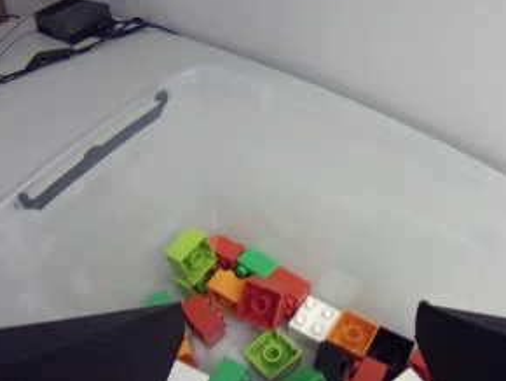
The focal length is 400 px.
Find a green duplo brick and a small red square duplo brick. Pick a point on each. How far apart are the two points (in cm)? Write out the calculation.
Green duplo brick: pixel (273, 353), depth ~ 28.6 cm
Small red square duplo brick: pixel (203, 317), depth ~ 28.5 cm
Difference across the image ~ 5.9 cm
Depth difference = 28.6 - 28.5 = 0.1 cm
Straight-line distance = sqrt(difference across the image**2 + depth difference**2) = sqrt(5.9**2 + 0.1**2) = 5.9 cm
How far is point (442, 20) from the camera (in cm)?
40.7
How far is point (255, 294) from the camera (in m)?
0.30
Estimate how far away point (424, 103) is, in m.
0.50
